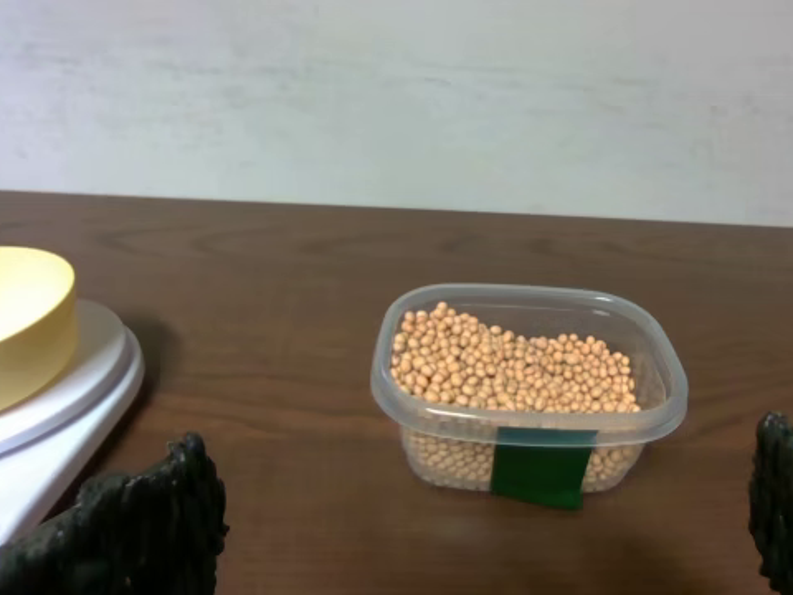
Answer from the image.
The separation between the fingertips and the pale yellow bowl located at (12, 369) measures twenty-eight centimetres.
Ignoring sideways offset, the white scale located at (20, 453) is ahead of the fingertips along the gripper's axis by fourteen centimetres.
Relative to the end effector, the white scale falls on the left.
